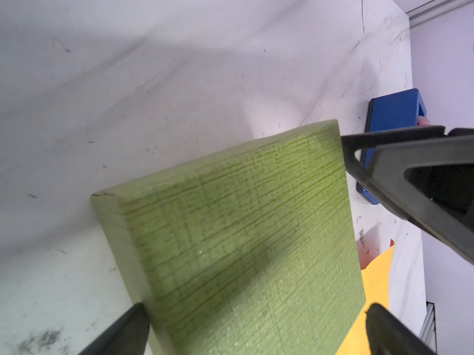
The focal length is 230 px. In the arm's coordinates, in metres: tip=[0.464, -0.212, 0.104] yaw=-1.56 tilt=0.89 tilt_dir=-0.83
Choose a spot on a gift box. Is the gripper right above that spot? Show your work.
Gift box: pixel (239, 248)
Spot straight below the gripper: (251, 311)
Gap right in the picture ~ -0.008 m
Gap up in the picture ~ 0.026 m
Picture right, in the arm's axes = (cos(yaw), sin(yaw)) = (cos(-1.56), sin(-1.56)) = (0.011, -1.000)
Picture up, in the arm's axes = (-sin(yaw), cos(yaw)) = (1.000, 0.011)
Move = gap right * picture right + gap up * picture up = -0.008 * (0.011, -1.000) + 0.026 * (1.000, 0.011) = (0.026, 0.008) m
Target = tip + move = (0.464, -0.212) + (0.026, 0.008) = (0.490, -0.204) m
Length of the move = sqrt(0.026**2 + 0.008**2) = 0.027 m
Lined up (within 0.02 m)? 0.027 >= 0.02, so no
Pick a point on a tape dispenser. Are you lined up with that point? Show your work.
Tape dispenser: pixel (391, 111)
Spot straight below the gripper: (251, 311)
Gap right in the picture ~ 0.307 m
Gap up in the picture ~ 0.171 m
Picture right, in the arm's axes = (cos(yaw), sin(yaw)) = (cos(-1.56), sin(-1.56)) = (0.011, -1.000)
Picture up, in the arm's axes = (-sin(yaw), cos(yaw)) = (1.000, 0.011)
Move = gap right * picture right + gap up * picture up = 0.307 * (0.011, -1.000) + 0.171 * (1.000, 0.011) = (0.174, -0.305) m
Target = tip + move = (0.464, -0.212) + (0.174, -0.305) = (0.638, -0.517) m
Length of the move = sqrt(0.174**2 + (-0.305)**2) = 0.351 m
Lined up (within 0.02 m)? 0.351 >= 0.02, so no
